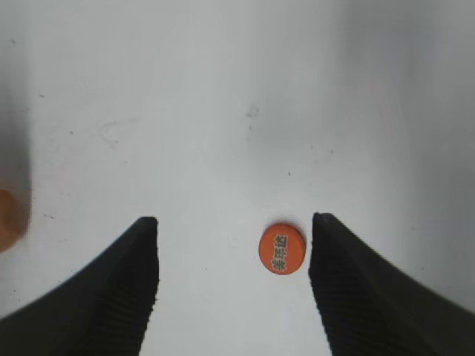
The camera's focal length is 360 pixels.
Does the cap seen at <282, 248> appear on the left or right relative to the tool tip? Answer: right
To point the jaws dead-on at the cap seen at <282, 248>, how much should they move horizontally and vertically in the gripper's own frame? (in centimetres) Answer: 3.2 centimetres to the right, 7.3 centimetres down
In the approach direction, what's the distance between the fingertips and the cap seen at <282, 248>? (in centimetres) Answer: around 9.1 centimetres
